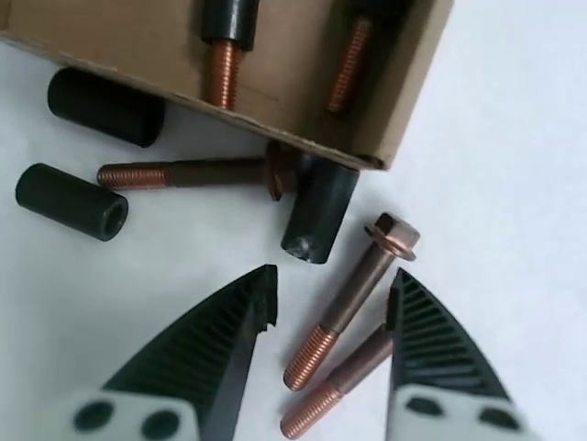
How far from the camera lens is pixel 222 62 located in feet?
0.442

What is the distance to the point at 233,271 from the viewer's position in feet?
0.511

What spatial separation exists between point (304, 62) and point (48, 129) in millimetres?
97

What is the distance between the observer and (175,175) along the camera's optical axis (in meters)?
0.146

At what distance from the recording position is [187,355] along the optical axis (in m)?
0.093

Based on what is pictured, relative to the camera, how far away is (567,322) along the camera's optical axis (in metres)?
0.149

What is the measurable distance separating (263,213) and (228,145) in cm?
2.7

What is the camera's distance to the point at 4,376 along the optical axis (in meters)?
0.169

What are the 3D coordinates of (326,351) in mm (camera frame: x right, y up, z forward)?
(9, -46, 147)

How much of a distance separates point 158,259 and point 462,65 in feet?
0.423

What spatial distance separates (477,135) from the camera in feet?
0.467

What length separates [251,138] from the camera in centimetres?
14.8

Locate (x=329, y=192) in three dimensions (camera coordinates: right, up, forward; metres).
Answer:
(0.009, 0.009, 0.135)

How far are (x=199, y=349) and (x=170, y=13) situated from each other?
0.113 m

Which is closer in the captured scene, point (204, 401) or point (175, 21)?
point (204, 401)

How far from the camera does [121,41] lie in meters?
0.145

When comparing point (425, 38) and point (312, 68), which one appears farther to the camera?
point (312, 68)

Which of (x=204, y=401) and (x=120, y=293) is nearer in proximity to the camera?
(x=204, y=401)

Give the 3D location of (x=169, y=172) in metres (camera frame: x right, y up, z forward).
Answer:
(-0.047, 0.017, 0.146)

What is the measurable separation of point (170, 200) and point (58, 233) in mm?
46
